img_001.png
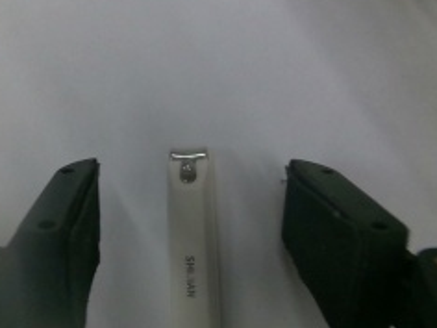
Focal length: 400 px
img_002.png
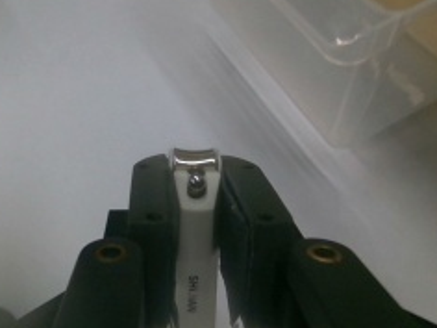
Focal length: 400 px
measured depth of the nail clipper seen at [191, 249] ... 0.088 m.
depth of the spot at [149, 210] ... 0.076 m.
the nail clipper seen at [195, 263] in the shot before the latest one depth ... 0.115 m.
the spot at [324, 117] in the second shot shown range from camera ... 0.169 m.
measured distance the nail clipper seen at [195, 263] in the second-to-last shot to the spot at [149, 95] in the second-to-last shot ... 0.053 m.
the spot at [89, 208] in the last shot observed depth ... 0.200 m.
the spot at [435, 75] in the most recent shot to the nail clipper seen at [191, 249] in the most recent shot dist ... 0.125 m.
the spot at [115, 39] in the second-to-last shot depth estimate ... 0.124 m.
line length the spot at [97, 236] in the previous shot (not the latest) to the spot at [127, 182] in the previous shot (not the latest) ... 0.034 m.
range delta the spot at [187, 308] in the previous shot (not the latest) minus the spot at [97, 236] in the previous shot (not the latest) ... 0.023 m.
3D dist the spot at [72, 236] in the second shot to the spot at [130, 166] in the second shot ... 0.047 m.
